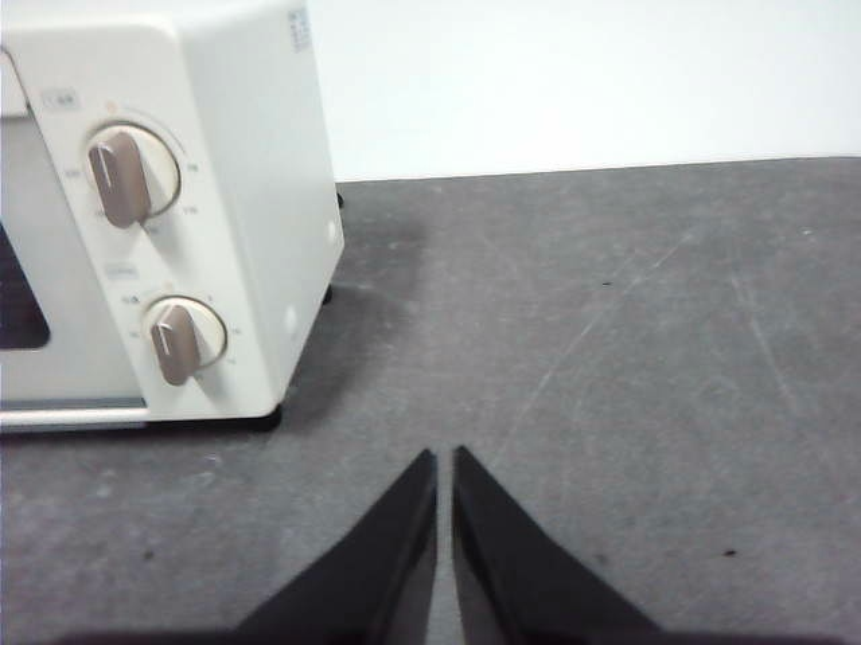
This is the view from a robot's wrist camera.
(1) From the fingertips, how far forward (along the gripper axis) is the oven at (175, 217)? Measure in mm. Tell me briefly.
Solution: 143 millimeters forward.
(2) Is the oven at (175, 217) leftward or rightward of the gripper? Answer in a sentence.
Solution: I'm going with left.
(3) Q: Based on the wrist camera image, which vertical direction must the end effector shift to point directly at the oven at (175, 217)? Tell me briefly.
Solution: Up, in its own frame.
